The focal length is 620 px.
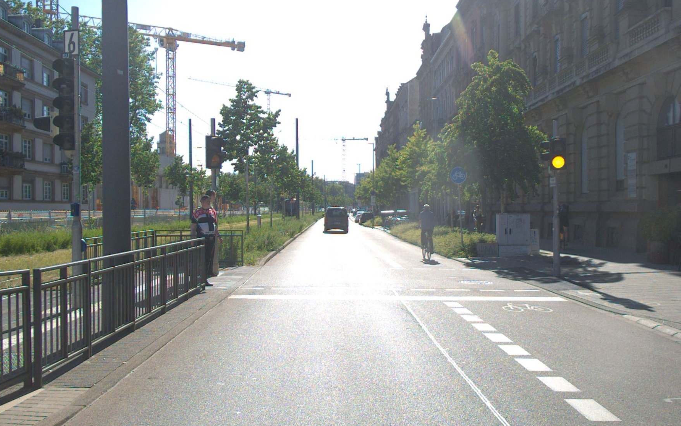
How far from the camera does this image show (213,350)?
6.94m

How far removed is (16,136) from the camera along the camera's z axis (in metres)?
49.3

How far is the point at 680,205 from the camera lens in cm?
1725

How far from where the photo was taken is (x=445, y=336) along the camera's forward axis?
771cm

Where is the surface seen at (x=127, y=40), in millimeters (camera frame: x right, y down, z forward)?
(-2678, -2069, 7862)

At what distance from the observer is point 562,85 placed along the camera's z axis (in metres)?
26.9

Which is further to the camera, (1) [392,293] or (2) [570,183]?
(2) [570,183]

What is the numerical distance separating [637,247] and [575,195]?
6544 millimetres

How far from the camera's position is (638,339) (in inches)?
299

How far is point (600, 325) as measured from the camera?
853 centimetres

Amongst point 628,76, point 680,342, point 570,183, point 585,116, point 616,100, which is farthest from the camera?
point 570,183

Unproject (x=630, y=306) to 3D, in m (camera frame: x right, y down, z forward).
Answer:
(4.73, 1.45, 10.10)

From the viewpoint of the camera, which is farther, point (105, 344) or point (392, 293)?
point (392, 293)

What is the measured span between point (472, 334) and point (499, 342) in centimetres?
53

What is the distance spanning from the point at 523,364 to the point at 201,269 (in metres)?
6.97

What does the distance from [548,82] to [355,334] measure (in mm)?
24151

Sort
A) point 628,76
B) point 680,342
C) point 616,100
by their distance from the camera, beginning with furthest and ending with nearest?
point 616,100
point 628,76
point 680,342

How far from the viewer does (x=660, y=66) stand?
19.8 meters

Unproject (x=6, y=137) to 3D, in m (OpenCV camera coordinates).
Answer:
(-25.74, -5.50, 48.28)

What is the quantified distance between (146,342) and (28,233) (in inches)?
756

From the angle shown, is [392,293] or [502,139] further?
[502,139]

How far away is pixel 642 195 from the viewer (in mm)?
21156

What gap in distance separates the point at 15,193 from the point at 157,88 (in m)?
28.6
